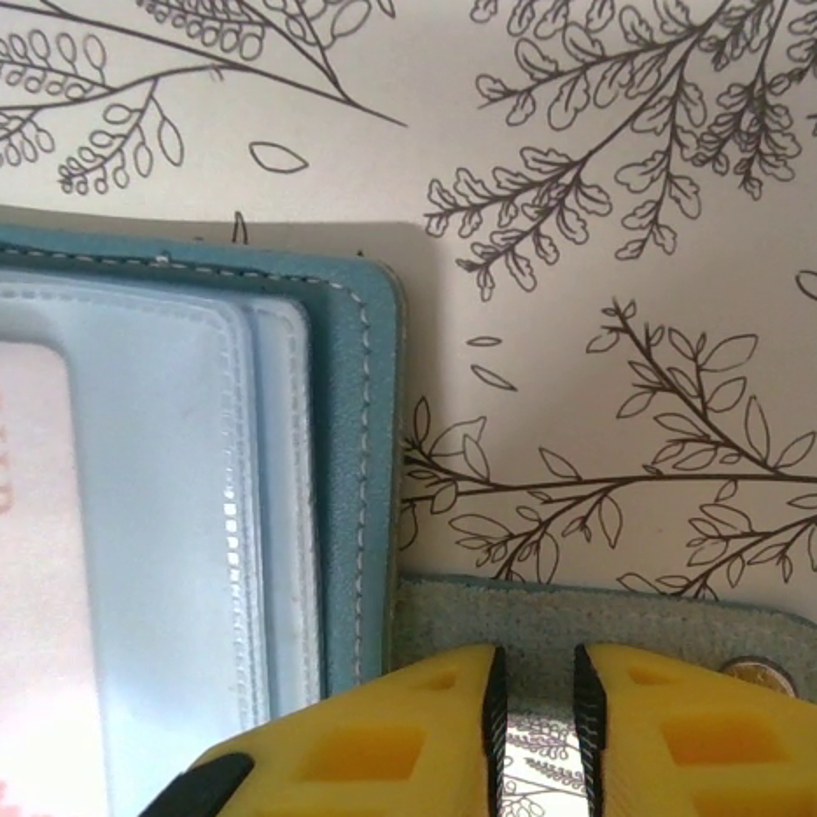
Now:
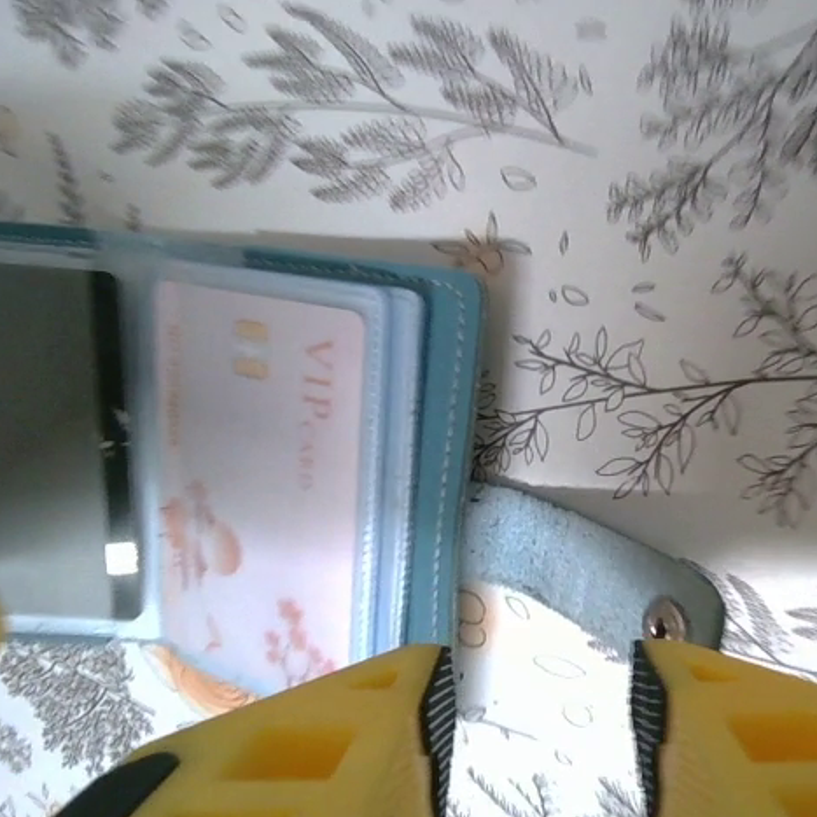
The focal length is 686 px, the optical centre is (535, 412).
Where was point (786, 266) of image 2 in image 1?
[695, 321]
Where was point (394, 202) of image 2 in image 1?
[63, 175]
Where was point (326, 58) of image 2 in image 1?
out of view
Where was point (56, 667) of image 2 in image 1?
out of view
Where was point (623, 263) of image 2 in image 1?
[453, 302]
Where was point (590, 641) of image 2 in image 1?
hidden
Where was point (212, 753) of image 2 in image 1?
on the gripper
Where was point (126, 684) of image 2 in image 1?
out of view
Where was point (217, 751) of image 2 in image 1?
on the gripper
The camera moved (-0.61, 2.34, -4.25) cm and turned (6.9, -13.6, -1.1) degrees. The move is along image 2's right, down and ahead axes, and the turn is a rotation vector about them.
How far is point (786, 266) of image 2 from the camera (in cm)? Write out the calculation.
Same point in image 1: (695, 321)
Lens distortion: small
With the camera's turn undone = (695, 321) rotated by (-6.9, 13.6, 1.1) degrees = (879, 405)
Disparity in y = 405 − 266 = 139 px
Pixels from centre = 405 − 412 = -7 px
Depth = (focal length × move down − pixels from centre × move ahead) ÷ disparity = (686 × 2.34 − (-7) × (-4.25)) ÷ 139 = (1605.24 − 29.75) ÷ 139 = 1575.49 ÷ 139 = 11.3 cm
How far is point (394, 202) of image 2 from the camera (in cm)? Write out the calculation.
Same point in image 1: (63, 175)
Lens distortion: small
With the camera's turn undone = (63, 175) rotated by (-6.9, 13.6, 1.1) degrees = (286, 280)
Disparity in x = 286 − 394 = -108 px
Pixels from centre = 286 − 535 = -249 px
Depth = (focal length × move right − pixels from centre × move ahead) ÷ disparity = (686 × (-0.61) − (-249) × (-4.25)) ÷ (-108) = (-418.46 − 1058.25) ÷ (-108) = -1476.71 ÷ (-108) = 13.7 cm
